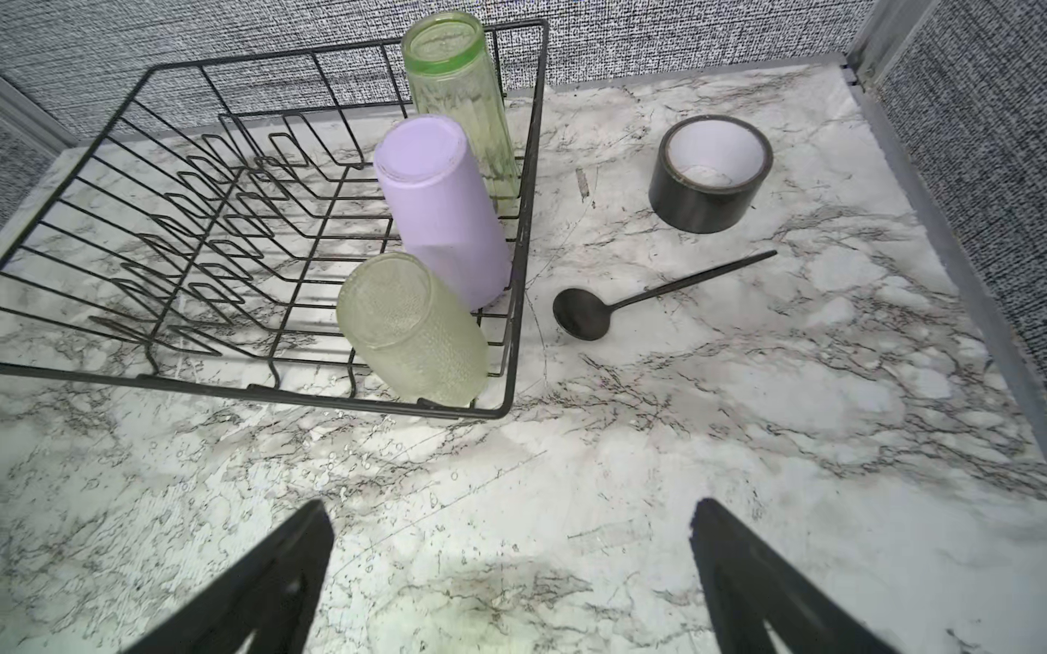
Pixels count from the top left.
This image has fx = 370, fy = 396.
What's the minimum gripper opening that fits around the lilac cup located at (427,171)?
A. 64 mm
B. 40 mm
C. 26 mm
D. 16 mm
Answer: A. 64 mm
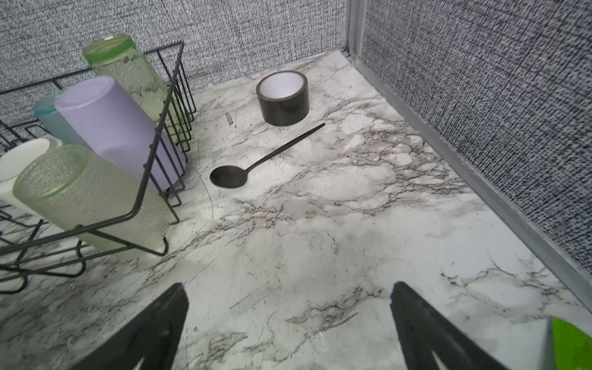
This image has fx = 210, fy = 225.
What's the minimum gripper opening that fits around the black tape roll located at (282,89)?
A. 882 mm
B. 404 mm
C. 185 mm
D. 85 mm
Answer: D. 85 mm
